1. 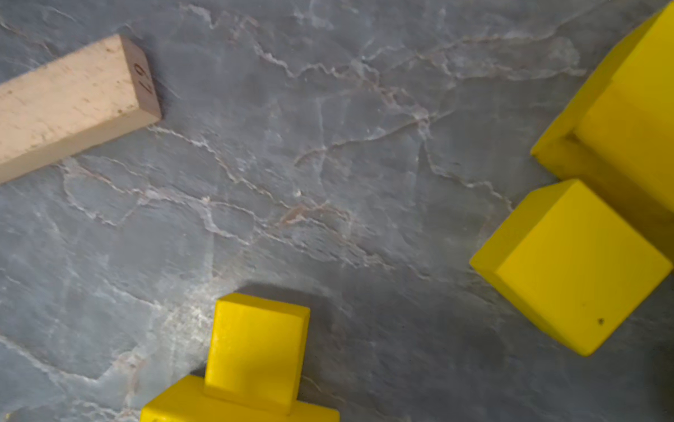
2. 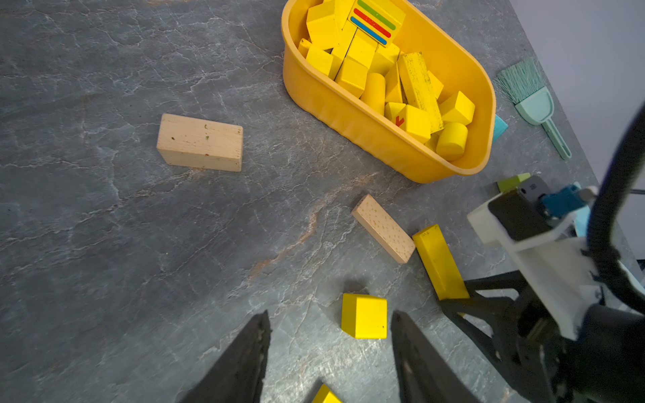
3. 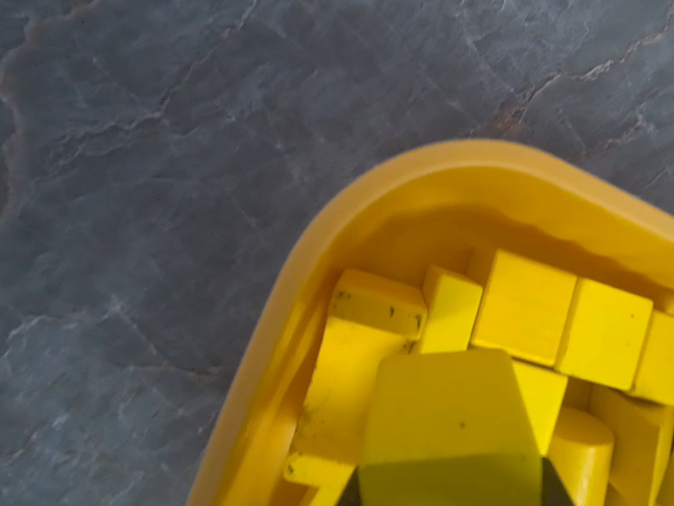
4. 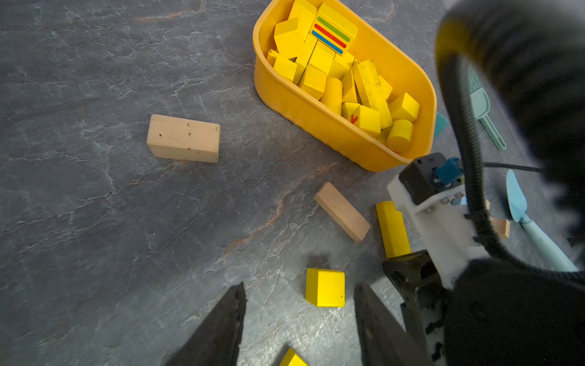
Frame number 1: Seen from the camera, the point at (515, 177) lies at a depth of 126mm.
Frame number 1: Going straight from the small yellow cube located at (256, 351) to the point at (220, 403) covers 19mm.
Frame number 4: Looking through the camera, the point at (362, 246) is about 260mm away.
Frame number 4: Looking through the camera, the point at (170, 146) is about 187mm away.
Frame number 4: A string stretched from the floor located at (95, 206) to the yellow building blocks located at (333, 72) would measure 306mm.
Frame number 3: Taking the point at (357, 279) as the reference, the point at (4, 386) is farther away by 38mm.
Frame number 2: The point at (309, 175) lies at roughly 237mm from the camera.
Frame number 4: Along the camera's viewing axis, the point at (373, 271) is 256mm out.
